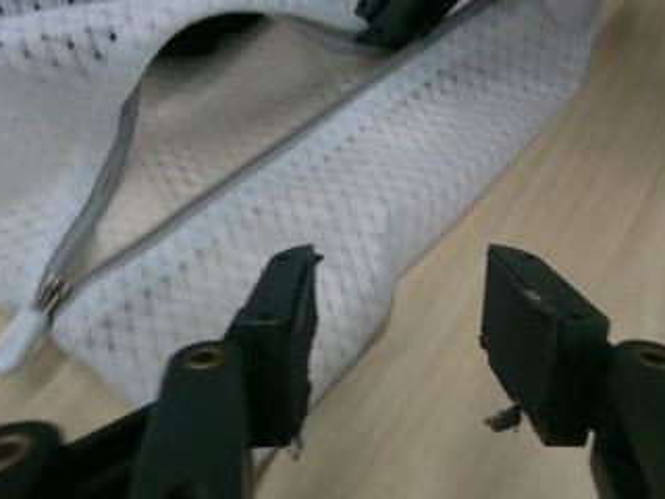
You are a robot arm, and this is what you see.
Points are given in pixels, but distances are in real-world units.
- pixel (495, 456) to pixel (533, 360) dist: 7 cm
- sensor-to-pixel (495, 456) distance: 13 cm
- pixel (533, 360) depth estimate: 8 cm
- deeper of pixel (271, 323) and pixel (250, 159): pixel (250, 159)
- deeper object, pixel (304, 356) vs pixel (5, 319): pixel (5, 319)
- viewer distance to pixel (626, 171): 17 cm
